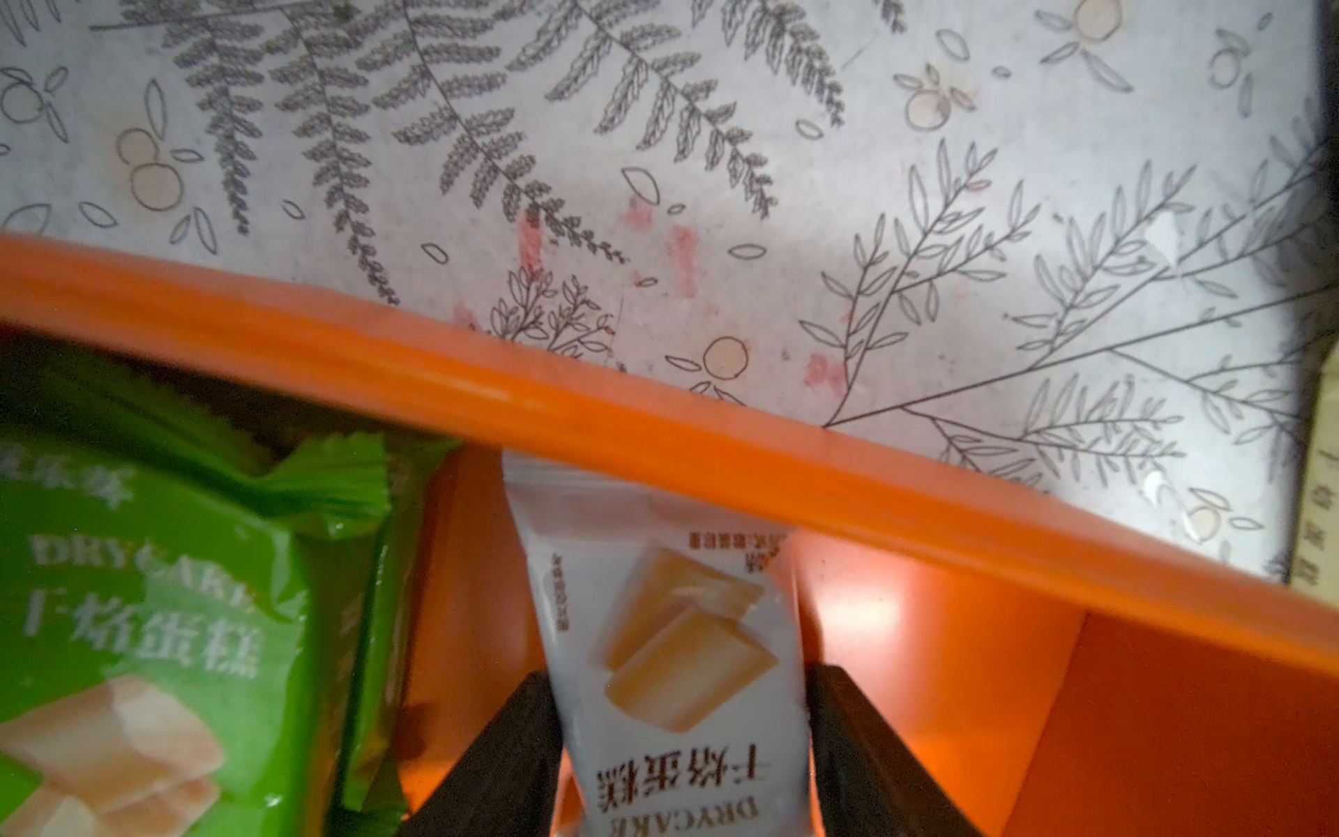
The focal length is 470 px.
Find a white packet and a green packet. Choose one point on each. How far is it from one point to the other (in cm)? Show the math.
White packet: at (662, 585), depth ≈ 7.7 cm
Green packet: at (188, 559), depth ≈ 6.0 cm
Difference across the image ≈ 6.1 cm
Depth difference = 7.7 - 6.0 = 1.7 cm
Distance = √(difference across the image² + depth difference²) = √(6.1² + 1.7²) = 6.3 cm
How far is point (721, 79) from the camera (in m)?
0.084
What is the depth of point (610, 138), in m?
0.085
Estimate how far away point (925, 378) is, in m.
0.093
